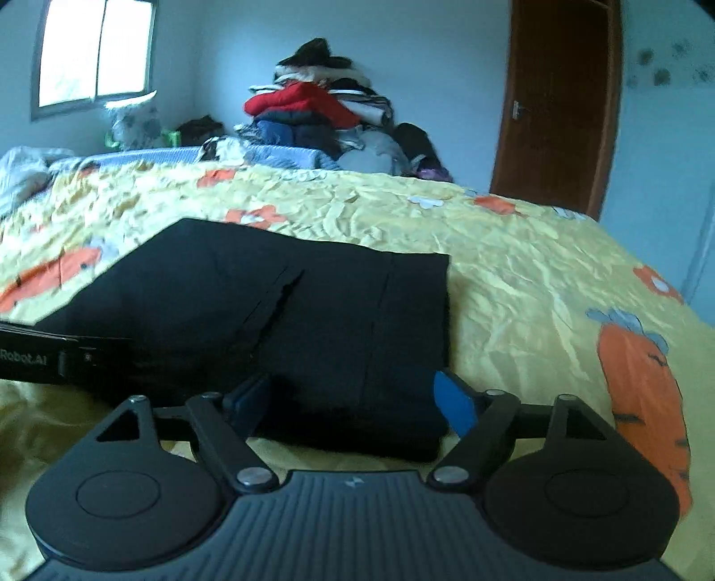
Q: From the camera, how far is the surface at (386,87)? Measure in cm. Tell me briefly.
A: Somewhere near 206.2 cm.
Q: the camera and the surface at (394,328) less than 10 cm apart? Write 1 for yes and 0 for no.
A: 0
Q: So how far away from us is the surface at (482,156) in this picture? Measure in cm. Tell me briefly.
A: The camera is 214.8 cm from the surface at (482,156).
